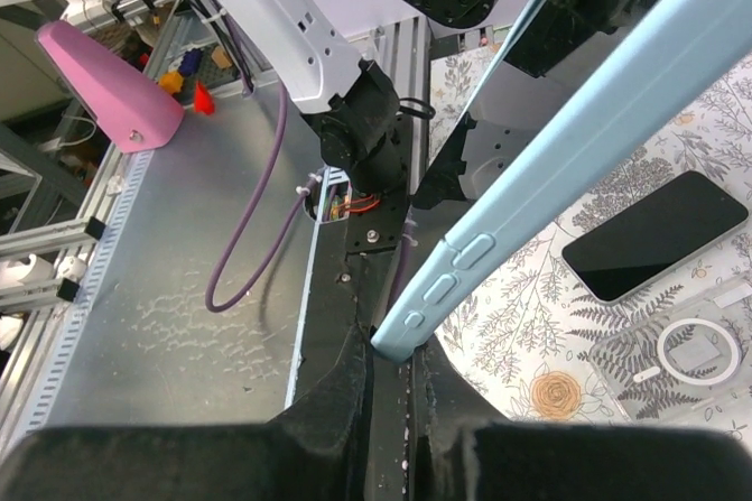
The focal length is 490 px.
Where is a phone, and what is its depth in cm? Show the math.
Pixel: (688, 213)
Edge pixels: (582, 280), (725, 191)
Size in pixels = √((725 − 582)² + (280 − 191)²) = 168 px
Physical size ≈ 14.5 cm
Depth = focal length × physical size ÷ size in pixels = 490 × 14.5 ÷ 168 = 42.3 cm
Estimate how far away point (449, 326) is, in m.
0.458
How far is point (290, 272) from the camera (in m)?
0.558
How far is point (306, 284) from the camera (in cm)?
54.2
